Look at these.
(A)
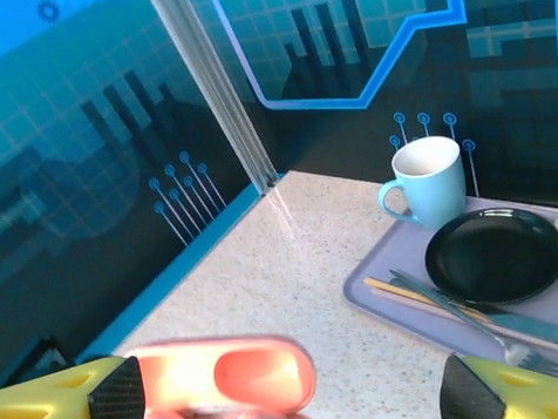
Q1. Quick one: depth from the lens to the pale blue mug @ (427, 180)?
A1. 54.7 centimetres

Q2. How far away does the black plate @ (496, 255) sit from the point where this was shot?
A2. 52.9 centimetres

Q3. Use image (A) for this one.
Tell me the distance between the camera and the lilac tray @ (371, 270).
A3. 60.3 centimetres

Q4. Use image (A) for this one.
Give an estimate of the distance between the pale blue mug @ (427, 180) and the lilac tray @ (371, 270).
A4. 14.0 centimetres

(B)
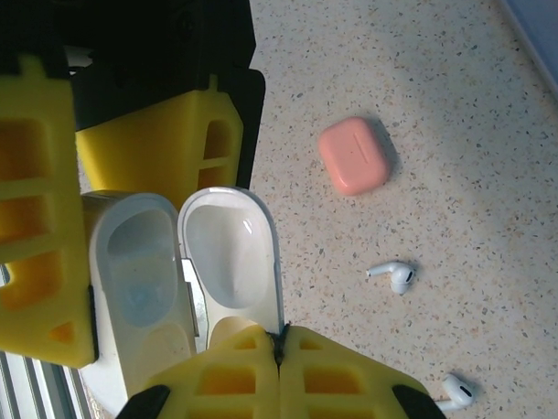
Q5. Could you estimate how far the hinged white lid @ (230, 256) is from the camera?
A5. 8.1 centimetres

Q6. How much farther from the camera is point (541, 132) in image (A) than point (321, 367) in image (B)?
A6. 44.8 centimetres

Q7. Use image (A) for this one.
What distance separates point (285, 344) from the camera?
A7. 12.5 centimetres

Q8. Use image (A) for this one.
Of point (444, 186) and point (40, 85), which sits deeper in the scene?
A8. point (40, 85)

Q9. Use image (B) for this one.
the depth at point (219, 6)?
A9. 7.9 centimetres

